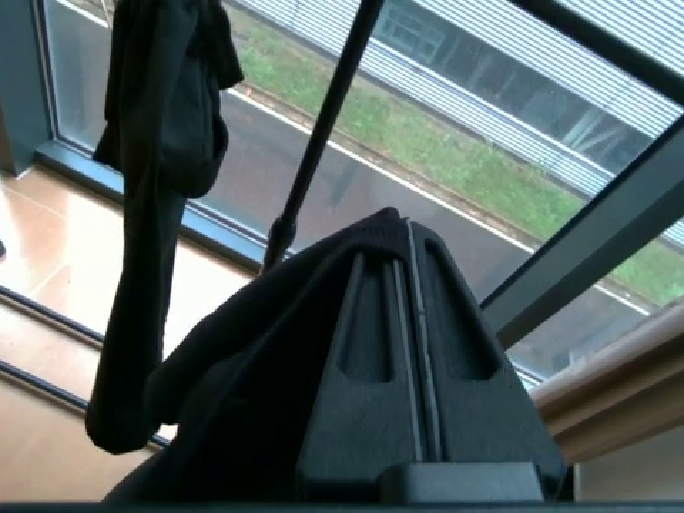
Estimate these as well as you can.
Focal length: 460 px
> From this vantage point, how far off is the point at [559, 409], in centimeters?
114.2
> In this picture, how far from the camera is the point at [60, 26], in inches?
47.9
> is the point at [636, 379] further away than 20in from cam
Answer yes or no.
Yes
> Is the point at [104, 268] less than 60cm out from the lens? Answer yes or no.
No
